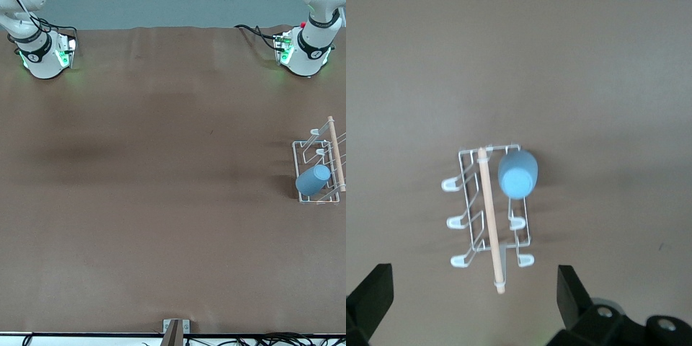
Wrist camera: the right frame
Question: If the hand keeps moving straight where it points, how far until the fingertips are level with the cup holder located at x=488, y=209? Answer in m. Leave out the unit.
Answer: 0.291

